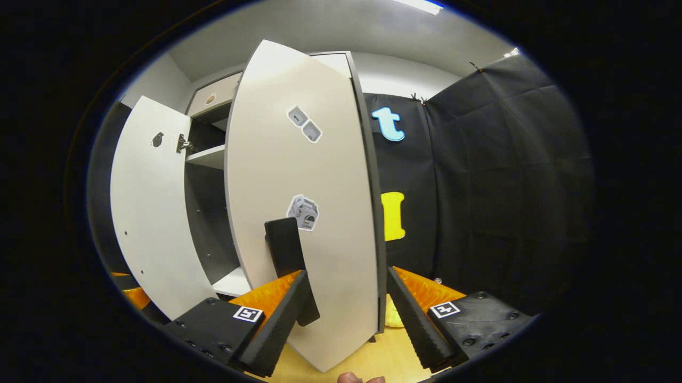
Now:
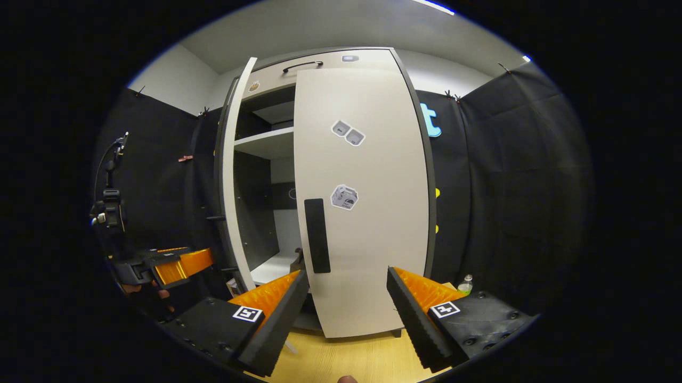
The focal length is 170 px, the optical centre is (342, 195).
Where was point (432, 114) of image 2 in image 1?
[396, 117]
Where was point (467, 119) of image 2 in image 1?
[432, 121]
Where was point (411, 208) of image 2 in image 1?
[354, 218]
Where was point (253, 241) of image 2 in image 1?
[216, 253]
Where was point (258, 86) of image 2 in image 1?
[214, 98]
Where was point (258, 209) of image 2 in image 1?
[215, 222]
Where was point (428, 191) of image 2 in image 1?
[372, 199]
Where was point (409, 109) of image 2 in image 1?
[353, 114]
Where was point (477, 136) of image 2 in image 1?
[442, 138]
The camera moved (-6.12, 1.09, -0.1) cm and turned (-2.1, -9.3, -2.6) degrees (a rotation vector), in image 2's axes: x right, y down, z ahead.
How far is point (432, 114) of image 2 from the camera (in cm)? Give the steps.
Match in image 1: (396, 117)
Lens distortion: too large to triangulate
Estimated depth ~ 88.3 cm
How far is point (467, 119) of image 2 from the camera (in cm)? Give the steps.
Match in image 1: (432, 121)
Lens distortion: too large to triangulate
Estimated depth ~ 82.0 cm
